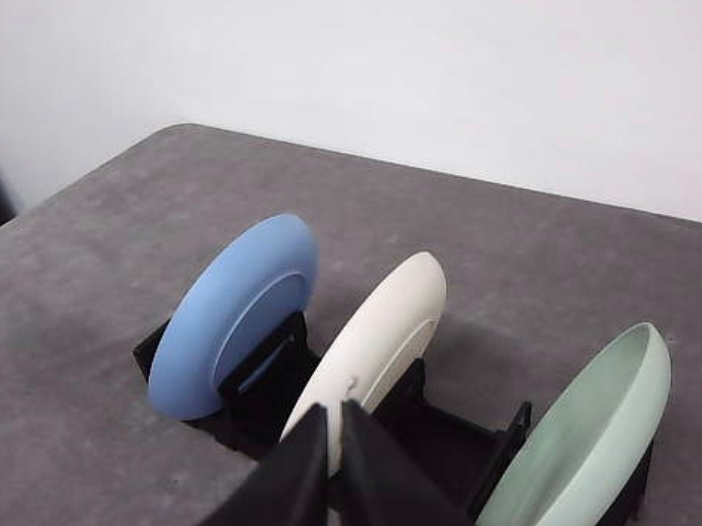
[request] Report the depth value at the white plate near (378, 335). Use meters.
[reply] approximately 0.423 m
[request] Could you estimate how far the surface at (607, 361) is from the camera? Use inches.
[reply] approximately 18.7 in
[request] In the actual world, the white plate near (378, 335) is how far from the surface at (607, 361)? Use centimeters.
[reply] approximately 17.1 cm
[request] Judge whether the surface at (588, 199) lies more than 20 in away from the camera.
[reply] yes
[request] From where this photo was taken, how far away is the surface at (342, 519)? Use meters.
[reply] approximately 0.117 m
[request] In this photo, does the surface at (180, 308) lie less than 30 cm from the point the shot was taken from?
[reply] no
